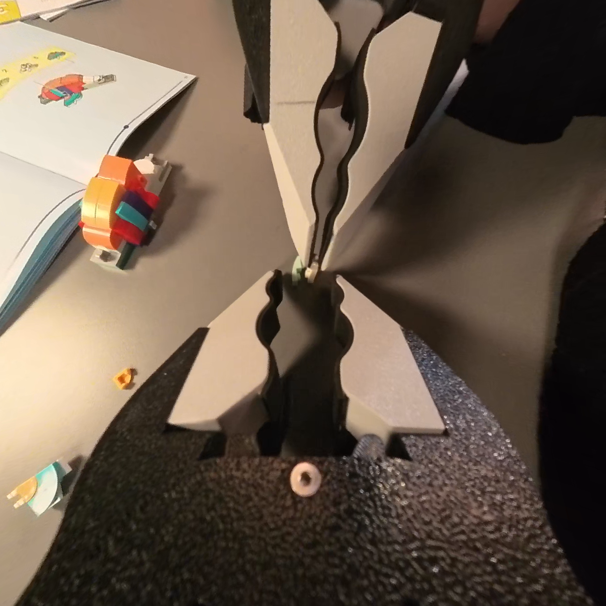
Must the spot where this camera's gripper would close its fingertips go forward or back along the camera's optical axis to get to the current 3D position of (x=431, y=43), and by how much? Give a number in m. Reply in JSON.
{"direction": "back", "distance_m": 0.056}

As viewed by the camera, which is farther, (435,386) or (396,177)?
(396,177)

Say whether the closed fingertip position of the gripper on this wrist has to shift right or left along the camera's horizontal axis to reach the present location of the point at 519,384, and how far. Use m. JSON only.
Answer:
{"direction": "right", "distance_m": 0.118}

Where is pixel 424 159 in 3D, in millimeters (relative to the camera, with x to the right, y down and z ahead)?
(89, -104, 185)

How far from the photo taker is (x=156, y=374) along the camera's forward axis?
76 mm

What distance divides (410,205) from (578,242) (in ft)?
0.362

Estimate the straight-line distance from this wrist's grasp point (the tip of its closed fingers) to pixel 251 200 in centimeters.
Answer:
6.7

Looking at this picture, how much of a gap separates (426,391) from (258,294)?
0.245ft

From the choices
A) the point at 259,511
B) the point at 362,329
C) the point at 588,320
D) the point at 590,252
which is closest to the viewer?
the point at 259,511

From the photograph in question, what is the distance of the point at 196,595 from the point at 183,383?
0.045m

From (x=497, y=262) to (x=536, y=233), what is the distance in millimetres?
37

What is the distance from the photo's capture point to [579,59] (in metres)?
0.165

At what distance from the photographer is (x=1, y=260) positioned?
0.144 m

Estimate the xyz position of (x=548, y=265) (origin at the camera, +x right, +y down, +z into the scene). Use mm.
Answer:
(155, -24, 161)

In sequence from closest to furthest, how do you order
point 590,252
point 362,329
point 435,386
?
point 435,386, point 362,329, point 590,252

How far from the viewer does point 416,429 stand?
0.205ft

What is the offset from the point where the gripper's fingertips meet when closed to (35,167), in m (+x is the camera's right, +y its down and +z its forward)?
(-0.179, -0.076, 0.018)

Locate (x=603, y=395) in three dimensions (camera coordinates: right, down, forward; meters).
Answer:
(0.124, 0.038, 0.105)

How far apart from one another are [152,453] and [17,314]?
15.9cm

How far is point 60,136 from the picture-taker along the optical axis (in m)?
0.170

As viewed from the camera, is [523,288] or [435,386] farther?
[523,288]

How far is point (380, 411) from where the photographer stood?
66mm

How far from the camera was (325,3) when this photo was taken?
0.103m

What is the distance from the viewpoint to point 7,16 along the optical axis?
220 millimetres

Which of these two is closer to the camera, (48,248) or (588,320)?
(588,320)

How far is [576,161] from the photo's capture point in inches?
7.33

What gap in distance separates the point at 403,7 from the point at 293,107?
5.4 centimetres
